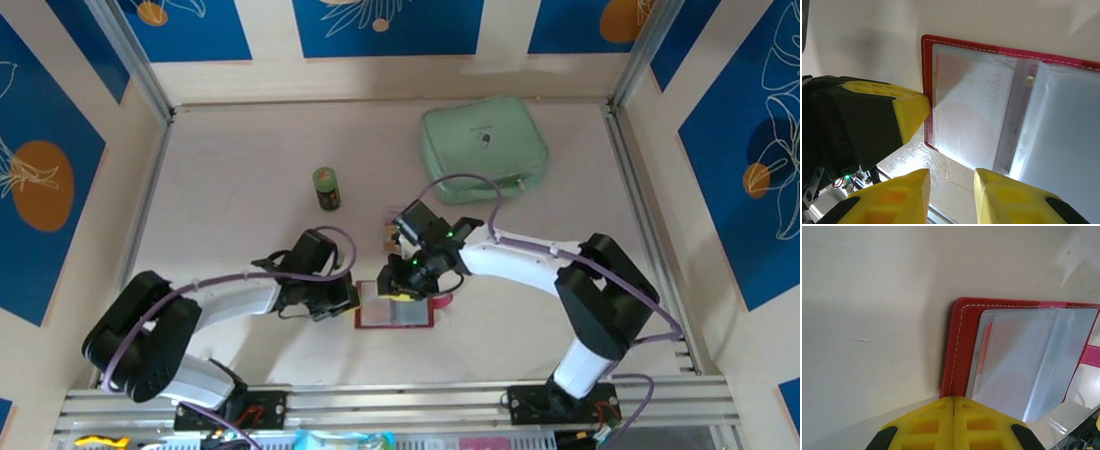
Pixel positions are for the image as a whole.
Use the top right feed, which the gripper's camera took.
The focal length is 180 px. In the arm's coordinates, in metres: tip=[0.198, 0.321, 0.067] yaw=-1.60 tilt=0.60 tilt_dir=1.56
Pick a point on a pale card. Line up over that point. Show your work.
Pale card: pixel (974, 107)
Spot straight below the gripper: (990, 134)
Error right in the picture ~ -0.014 m
Error up in the picture ~ 0.018 m
Picture right, in the arm's axes = (cos(yaw), sin(yaw)) = (cos(-1.60), sin(-1.60)) = (-0.029, -1.000)
Picture up, in the arm's axes = (-sin(yaw), cos(yaw)) = (1.000, -0.029)
Move = error right * picture right + error up * picture up = -0.014 * (-0.029, -1.000) + 0.018 * (1.000, -0.029) = (0.018, 0.013) m
Goal = tip + move = (0.198, 0.321) + (0.018, 0.013) = (0.216, 0.334) m
Distance to move = sqrt(0.018**2 + 0.013**2) = 0.022 m
Lined up before the move (within 0.02 m)? 0.022 >= 0.02, so no
